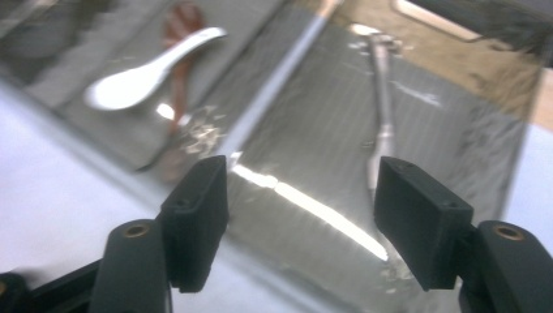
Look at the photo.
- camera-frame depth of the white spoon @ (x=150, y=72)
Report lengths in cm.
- About 25.8 cm
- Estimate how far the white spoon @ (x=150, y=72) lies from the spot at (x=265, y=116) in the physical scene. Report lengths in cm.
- About 11.2 cm
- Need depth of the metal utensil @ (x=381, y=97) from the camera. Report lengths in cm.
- About 27.4 cm
